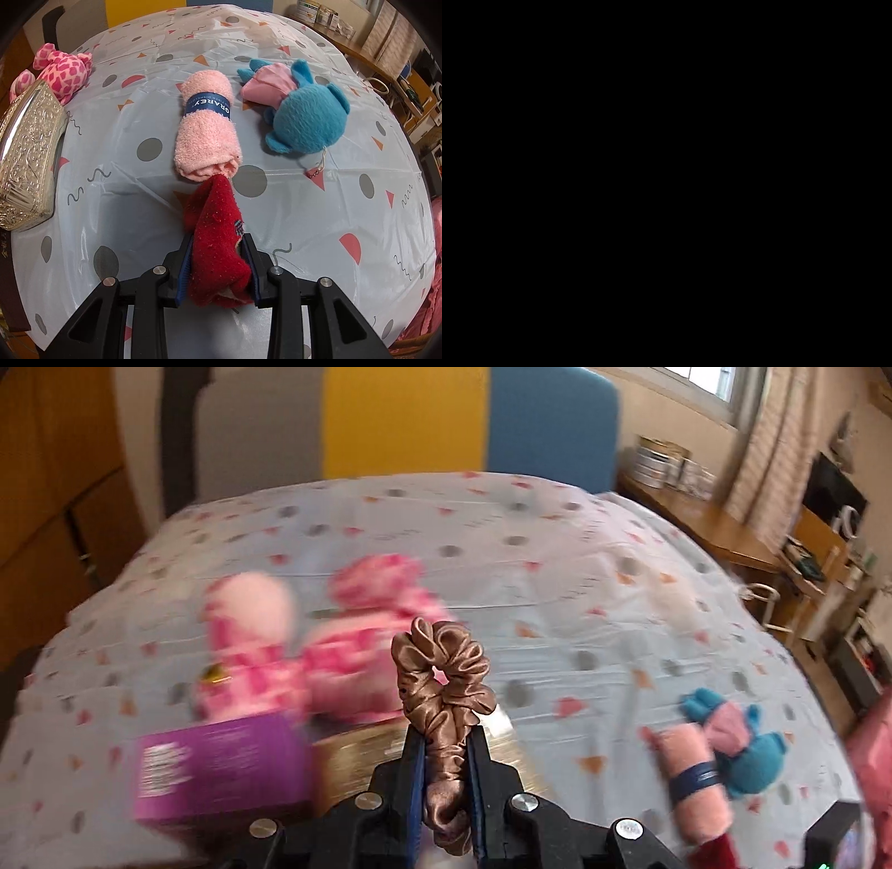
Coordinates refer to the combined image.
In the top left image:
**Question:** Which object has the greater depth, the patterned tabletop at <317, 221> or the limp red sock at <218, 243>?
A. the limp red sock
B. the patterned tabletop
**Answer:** B

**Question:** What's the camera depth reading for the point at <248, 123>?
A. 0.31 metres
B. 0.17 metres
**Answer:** B

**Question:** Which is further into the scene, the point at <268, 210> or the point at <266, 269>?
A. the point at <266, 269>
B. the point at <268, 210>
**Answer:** B

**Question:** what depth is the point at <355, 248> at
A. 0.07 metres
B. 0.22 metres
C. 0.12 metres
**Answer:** C

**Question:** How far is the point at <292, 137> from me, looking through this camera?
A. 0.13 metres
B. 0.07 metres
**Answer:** A

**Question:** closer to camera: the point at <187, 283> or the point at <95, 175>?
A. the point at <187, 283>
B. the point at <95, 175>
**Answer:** A

